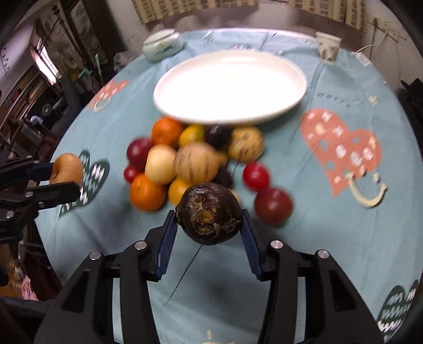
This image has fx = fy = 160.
1. Would you mind estimating how wide the dark purple-brown fruit located at column 208, row 212 is (cm)?
roughly 4.4 cm
